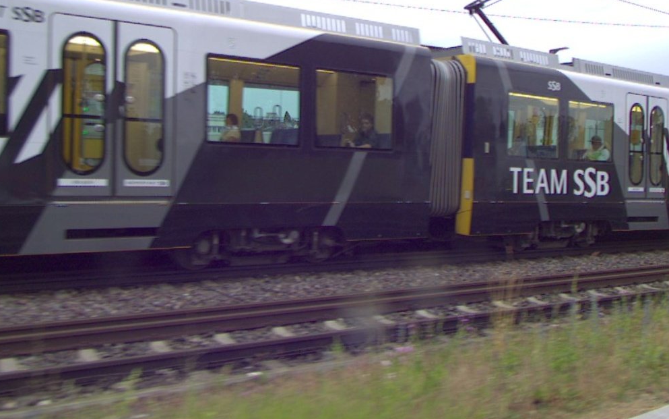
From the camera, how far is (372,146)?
10.1m

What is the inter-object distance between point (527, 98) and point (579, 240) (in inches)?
133

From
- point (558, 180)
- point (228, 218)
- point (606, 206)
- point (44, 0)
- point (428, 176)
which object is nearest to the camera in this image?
point (44, 0)

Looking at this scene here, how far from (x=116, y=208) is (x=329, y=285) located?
2.95 m

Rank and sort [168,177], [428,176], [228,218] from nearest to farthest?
[168,177] → [228,218] → [428,176]

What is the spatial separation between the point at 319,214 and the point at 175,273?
2227 mm

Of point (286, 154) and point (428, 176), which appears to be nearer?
point (286, 154)

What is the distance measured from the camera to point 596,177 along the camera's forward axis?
531 inches

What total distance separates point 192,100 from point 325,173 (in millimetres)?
2255

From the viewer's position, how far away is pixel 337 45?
384 inches

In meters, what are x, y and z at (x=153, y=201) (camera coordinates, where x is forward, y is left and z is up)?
(8.43, 2.33, 0.10)

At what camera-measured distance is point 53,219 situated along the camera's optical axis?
771 centimetres

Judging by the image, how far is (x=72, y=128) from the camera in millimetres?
10103

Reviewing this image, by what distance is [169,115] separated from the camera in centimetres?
842

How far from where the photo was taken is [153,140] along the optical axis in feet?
32.7

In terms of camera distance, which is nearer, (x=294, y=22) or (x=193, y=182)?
(x=193, y=182)

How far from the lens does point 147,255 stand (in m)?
10.5

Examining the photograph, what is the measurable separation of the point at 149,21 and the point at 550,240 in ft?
29.6

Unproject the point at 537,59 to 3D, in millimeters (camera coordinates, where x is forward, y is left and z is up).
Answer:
(12738, -3876, 2765)

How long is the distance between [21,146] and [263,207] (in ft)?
10.6

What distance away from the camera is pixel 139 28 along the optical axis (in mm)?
8129

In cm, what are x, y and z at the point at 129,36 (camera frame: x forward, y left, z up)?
(808, 255, 207)

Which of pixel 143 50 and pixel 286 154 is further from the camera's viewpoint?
pixel 143 50
